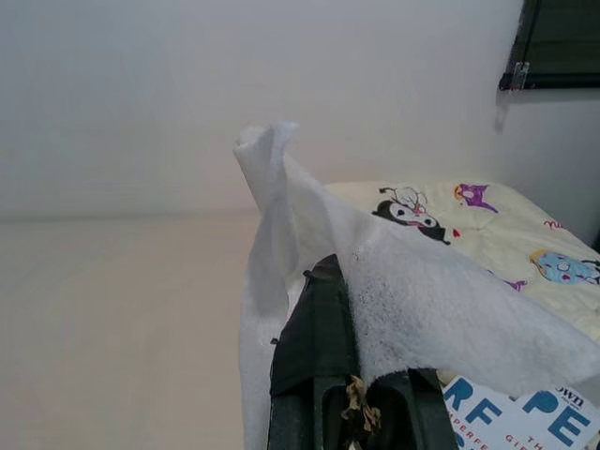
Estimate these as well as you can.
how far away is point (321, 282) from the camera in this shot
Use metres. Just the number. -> 0.076
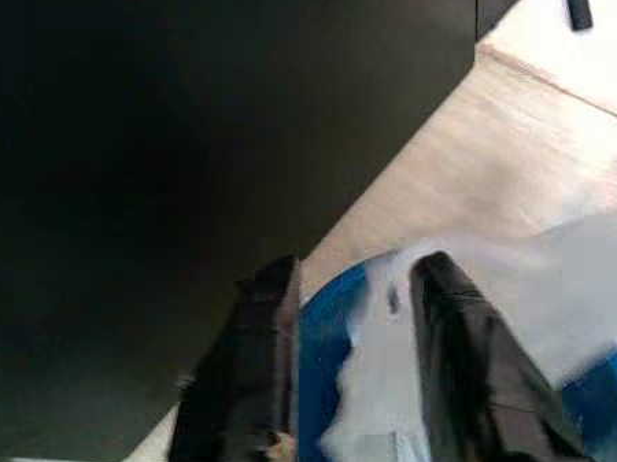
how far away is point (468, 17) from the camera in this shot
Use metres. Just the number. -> 0.722
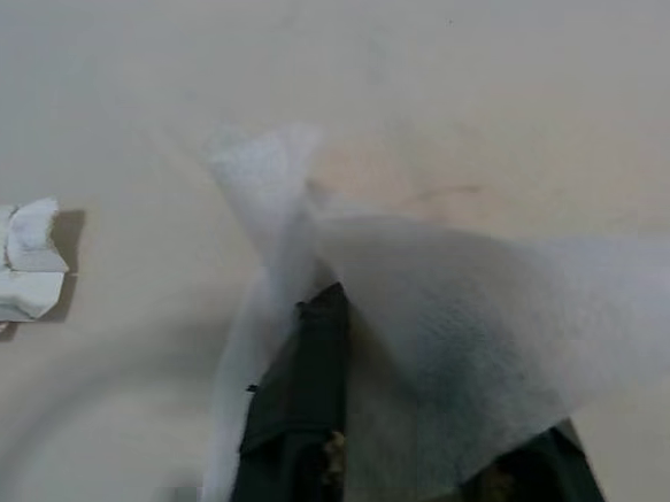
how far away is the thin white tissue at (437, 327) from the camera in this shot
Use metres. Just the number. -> 0.068
